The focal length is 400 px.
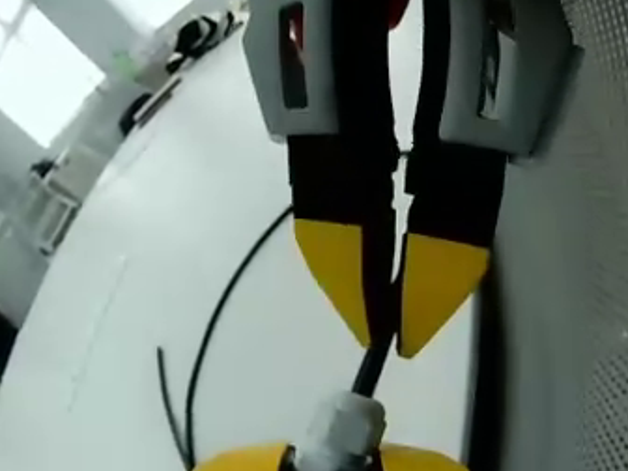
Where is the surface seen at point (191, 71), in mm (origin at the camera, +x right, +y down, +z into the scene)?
(-434, -584, 1278)

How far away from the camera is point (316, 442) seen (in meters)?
0.089

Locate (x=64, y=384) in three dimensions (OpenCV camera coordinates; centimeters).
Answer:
(-43.0, 24.2, 54.4)

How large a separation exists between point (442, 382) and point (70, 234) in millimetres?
1145

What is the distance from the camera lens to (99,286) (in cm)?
65.2

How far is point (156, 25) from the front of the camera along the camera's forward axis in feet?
7.647

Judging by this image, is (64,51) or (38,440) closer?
(38,440)

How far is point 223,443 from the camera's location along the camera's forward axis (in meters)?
0.303

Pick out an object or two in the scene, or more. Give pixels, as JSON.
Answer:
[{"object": "white cable gland", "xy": [339, 449]}]

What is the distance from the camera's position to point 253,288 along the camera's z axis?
39.8 centimetres

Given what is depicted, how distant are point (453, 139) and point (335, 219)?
0.119ft

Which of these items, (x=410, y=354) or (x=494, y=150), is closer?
(x=494, y=150)

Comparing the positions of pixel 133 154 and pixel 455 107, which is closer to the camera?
pixel 455 107

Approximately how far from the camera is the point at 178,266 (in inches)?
20.18

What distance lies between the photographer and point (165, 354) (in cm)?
42.2

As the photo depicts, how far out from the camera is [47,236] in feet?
9.019

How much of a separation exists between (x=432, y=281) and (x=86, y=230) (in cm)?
104.3

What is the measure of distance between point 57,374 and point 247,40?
2.396ft
